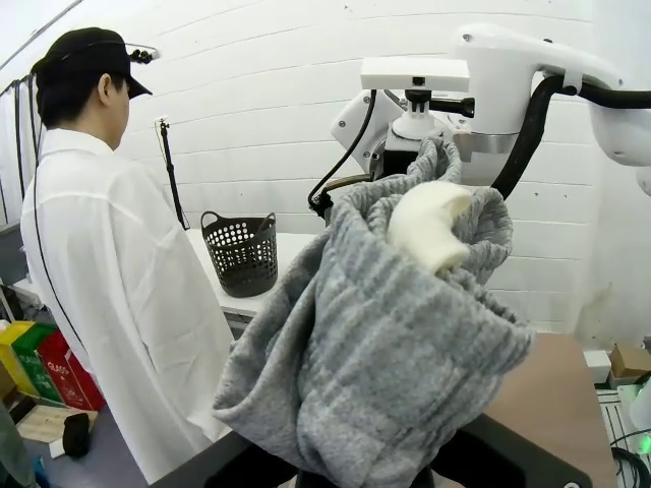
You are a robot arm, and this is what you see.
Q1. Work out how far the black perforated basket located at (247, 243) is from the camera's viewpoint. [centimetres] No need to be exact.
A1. 105 cm

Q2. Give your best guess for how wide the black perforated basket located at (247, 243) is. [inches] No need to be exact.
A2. 8 in

